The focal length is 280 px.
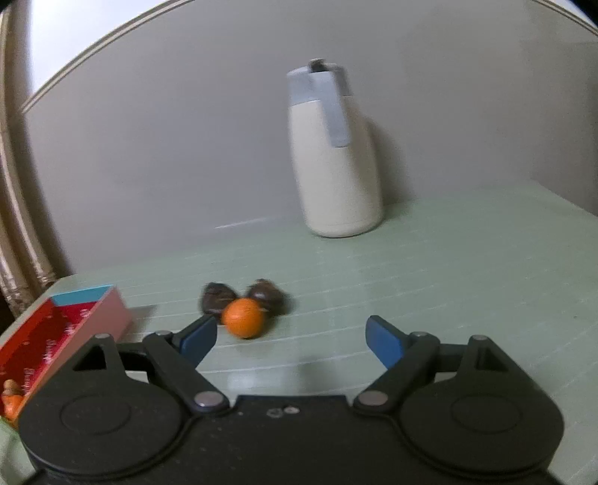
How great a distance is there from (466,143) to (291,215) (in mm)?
397

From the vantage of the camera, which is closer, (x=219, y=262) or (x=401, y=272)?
(x=401, y=272)

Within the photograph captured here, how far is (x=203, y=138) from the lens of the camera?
48.9 centimetres

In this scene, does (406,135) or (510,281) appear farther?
(406,135)

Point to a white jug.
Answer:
(336,164)

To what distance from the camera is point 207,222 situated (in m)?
0.56

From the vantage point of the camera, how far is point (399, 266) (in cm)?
31.3

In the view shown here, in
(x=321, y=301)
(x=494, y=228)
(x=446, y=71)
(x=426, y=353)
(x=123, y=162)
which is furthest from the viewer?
(x=123, y=162)

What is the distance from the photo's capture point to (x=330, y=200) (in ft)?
1.30

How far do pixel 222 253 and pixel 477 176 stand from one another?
53.8 cm

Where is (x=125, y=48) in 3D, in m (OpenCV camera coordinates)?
(-0.363, -0.451, 0.403)

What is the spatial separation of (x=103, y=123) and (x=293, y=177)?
45.9 centimetres

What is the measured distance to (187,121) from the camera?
0.48 meters

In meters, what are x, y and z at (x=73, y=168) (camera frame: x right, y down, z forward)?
(-0.548, -0.217, 0.518)

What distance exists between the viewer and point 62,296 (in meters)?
0.32

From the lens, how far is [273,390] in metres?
0.20

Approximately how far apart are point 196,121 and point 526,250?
0.59 m

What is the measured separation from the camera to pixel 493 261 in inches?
10.45
